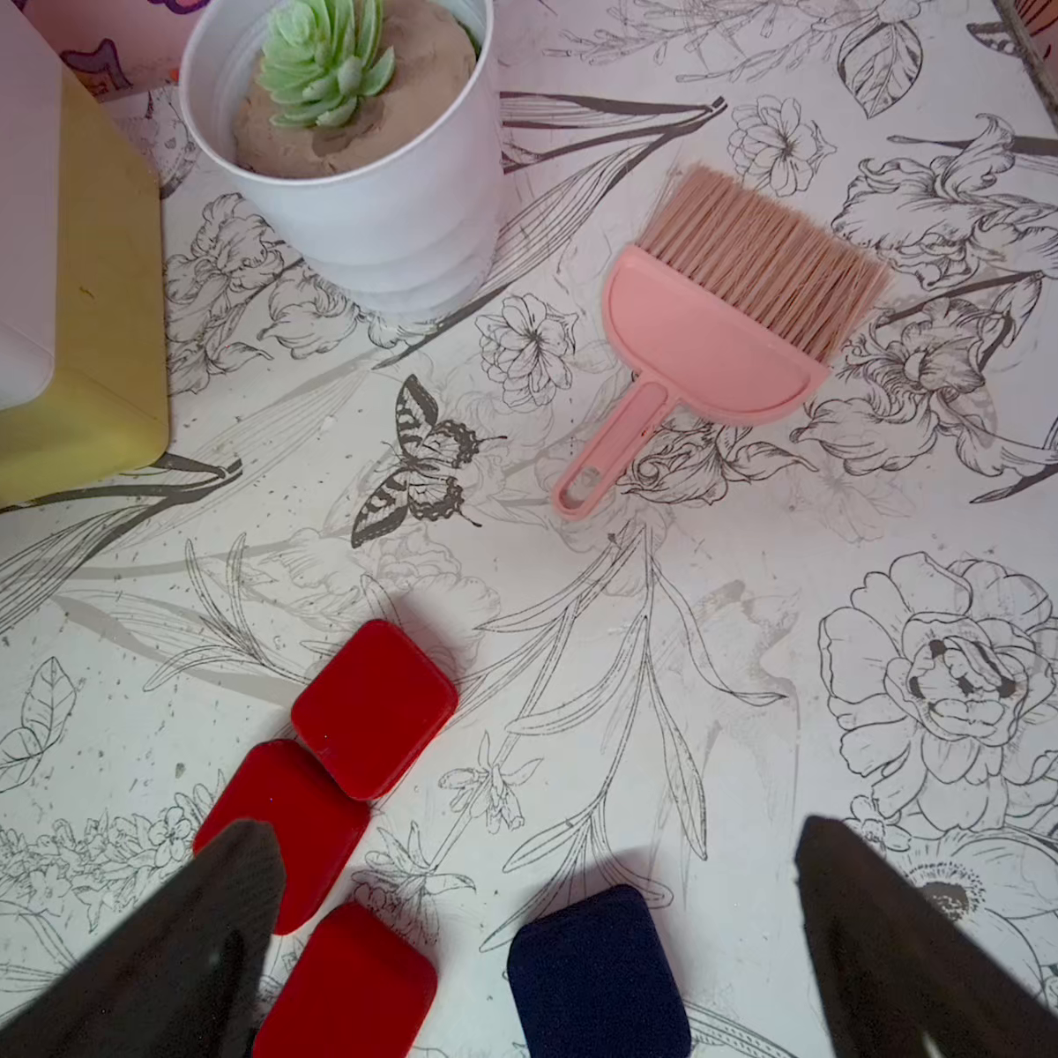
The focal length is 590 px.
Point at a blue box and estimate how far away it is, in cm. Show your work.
Position in the image: (585, 971)
Edges: (517, 1011), (669, 966)
Size in the image = sqrt((669 - 517)^2 + (1011 - 966)^2) = 159 px
Physical size ≈ 5.9 cm
Distance = focal length * physical size / size in the image = 590 * 5.9 / 159 = 21.9 cm
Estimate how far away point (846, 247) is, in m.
0.308
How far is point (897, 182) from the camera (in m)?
0.319
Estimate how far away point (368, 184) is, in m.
0.222
